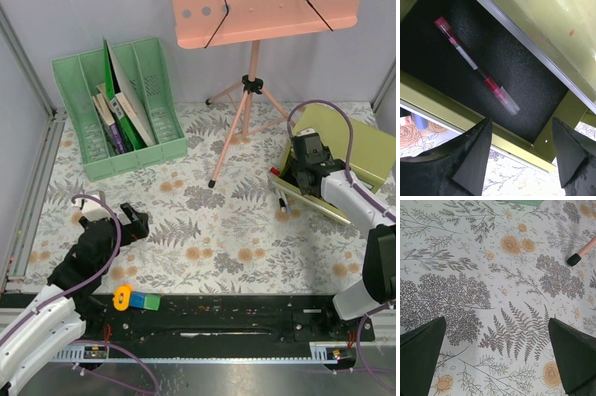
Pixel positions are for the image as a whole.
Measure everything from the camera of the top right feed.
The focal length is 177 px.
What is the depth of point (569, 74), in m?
0.11
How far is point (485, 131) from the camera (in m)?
0.12
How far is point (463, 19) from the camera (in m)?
0.19
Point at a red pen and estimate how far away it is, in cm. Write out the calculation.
Location: (475, 67)
Endpoints: (438, 18), (517, 113)
Size in the image = sqrt((517 - 438)**2 + (113 - 18)**2) = 124 px
Actual size ~ 14.7 cm
Distance = focal length * actual size / size in the image = 177 * 14.7 / 124 = 21.0 cm
